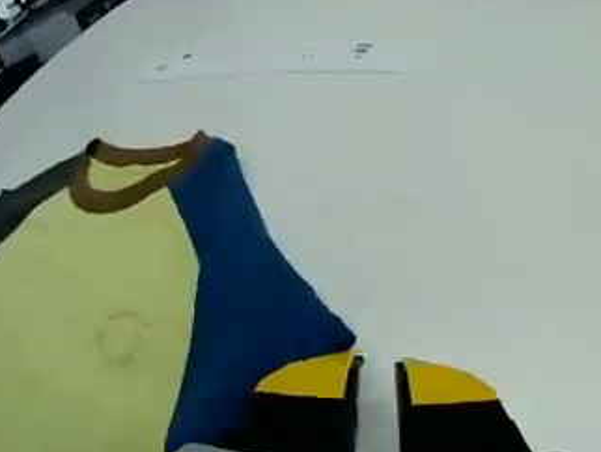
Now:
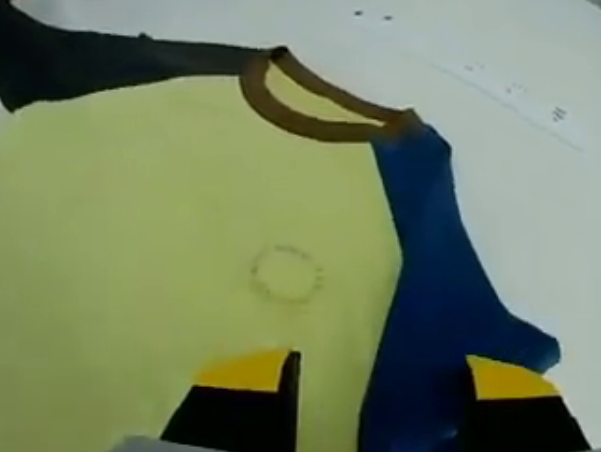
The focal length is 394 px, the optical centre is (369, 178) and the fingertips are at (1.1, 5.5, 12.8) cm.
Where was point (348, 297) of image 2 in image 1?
[165, 333]
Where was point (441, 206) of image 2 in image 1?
[230, 204]
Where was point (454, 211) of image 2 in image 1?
[246, 202]
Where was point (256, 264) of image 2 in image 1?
[100, 340]
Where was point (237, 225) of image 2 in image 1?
[84, 312]
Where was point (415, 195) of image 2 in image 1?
[206, 208]
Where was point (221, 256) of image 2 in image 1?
[78, 344]
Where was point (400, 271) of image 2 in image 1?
[198, 282]
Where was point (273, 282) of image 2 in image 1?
[112, 349]
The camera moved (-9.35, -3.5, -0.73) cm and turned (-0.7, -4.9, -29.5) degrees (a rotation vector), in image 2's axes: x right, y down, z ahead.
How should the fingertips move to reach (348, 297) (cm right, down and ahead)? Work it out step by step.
Match in image 1: (165, 333)
Lens distortion: too large to triangulate
Depth by eye ≈ 16.9 cm
Right of the camera ≈ -1.0 cm
Down from the camera ≈ 5.3 cm
Offset = (right, down, depth) - fingertips = (-1.0, 5.3, 16.9) - (1.1, 5.5, 12.8) = (-2.1, -0.2, 4.1) cm
Would closing now pinch that exact spot? no
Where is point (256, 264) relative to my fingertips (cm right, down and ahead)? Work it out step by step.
Match in image 1: (100, 340)
Lens distortion: too large to triangulate
Depth by eye ≈ 17.4 cm
Right of the camera ≈ -5.2 cm
Down from the camera ≈ 3.9 cm
Offset = (right, down, depth) - fingertips = (-5.2, 3.9, 17.4) - (1.1, 5.5, 12.8) = (-6.3, -1.6, 4.6) cm
Would closing now pinch that exact spot? no
